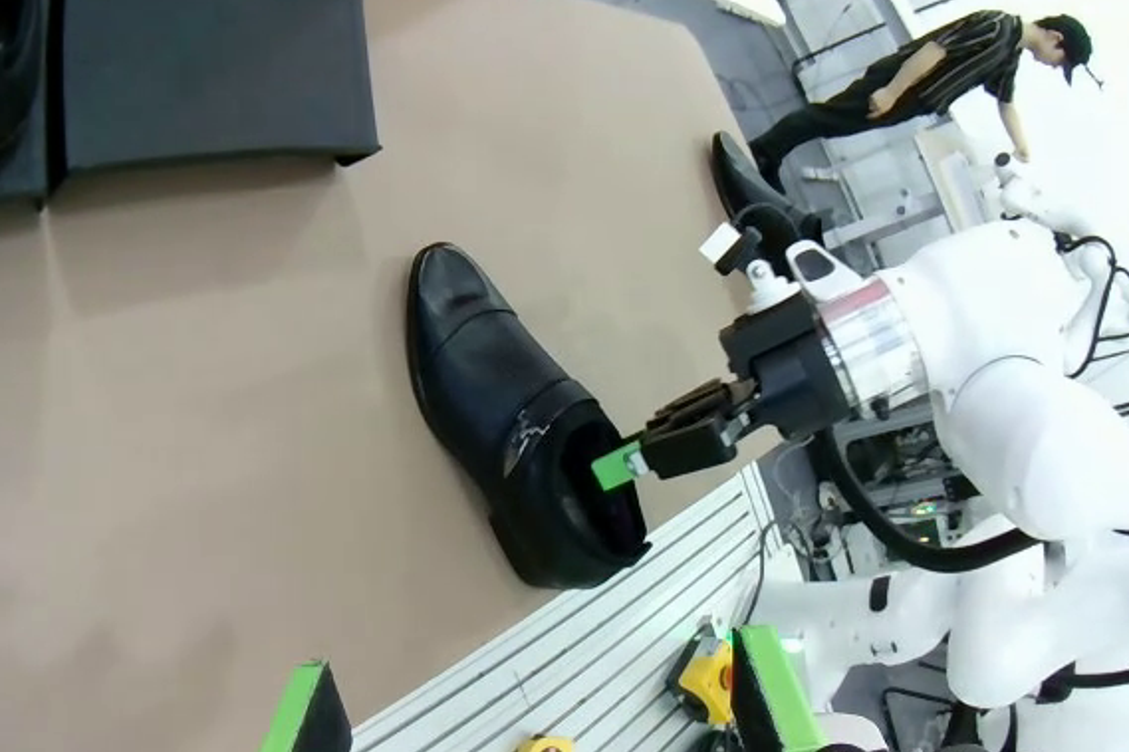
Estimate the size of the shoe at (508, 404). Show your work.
True size ~ 27.0 cm
Edge pixels: (419, 255), (611, 575)
Size in pixels = sqrt((611 - 419)**2 + (575 - 255)**2) = 373 px
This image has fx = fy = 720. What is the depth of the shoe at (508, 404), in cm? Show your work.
Depth = focal length * true size / size in pixels = 720 * 27.0 / 373 = 52.1 cm
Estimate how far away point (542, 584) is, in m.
0.533
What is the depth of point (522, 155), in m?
0.635
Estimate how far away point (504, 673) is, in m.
0.689
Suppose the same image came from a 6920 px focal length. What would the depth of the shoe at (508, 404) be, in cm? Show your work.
Depth = focal length * true size / size in pixels = 6920 * 27.0 / 373 = 500.9 cm
